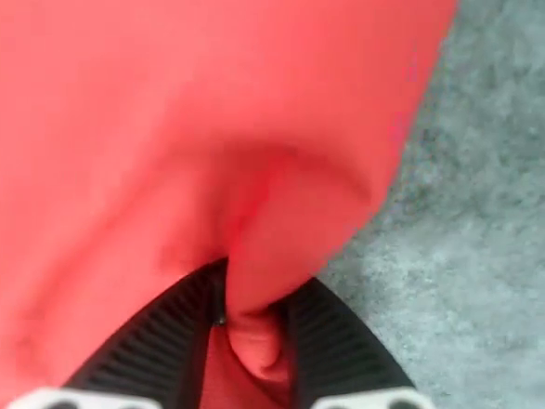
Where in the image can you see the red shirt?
(158, 118)

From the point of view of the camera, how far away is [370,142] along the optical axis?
108 millimetres

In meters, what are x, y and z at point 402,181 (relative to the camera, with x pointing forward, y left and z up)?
(0.117, -0.036, 0.006)

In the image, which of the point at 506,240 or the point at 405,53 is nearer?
the point at 405,53

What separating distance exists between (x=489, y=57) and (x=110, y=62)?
0.10 m

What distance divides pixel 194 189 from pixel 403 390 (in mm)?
75

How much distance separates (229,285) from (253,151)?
3.8cm

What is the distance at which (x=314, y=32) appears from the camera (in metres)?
0.10

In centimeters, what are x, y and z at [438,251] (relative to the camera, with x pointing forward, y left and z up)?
(12.7, -5.0, -1.4)

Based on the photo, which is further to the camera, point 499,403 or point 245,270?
point 499,403

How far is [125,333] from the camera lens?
0.10 meters

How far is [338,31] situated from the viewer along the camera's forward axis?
0.321ft

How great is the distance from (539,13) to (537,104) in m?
0.02

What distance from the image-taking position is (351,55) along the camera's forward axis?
0.10m

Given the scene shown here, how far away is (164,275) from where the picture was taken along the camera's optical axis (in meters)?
0.14

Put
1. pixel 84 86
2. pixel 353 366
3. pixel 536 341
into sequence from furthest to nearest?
pixel 536 341 → pixel 84 86 → pixel 353 366

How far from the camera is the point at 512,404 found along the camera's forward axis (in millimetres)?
153

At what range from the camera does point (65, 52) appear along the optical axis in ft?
0.36
